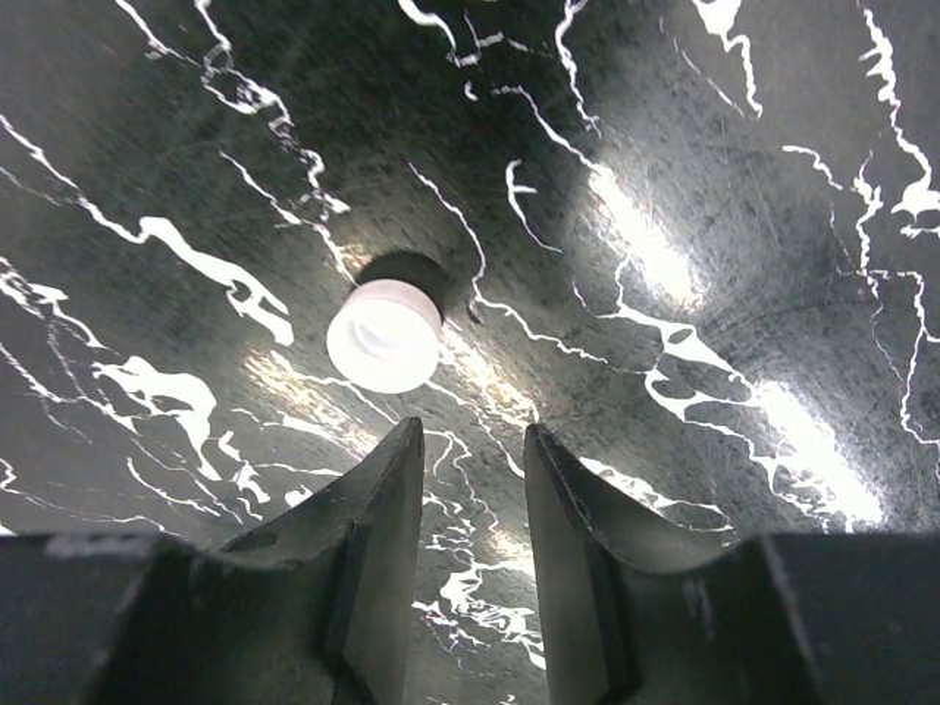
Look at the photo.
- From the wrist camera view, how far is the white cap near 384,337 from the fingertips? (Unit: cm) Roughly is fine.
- 4 centimeters
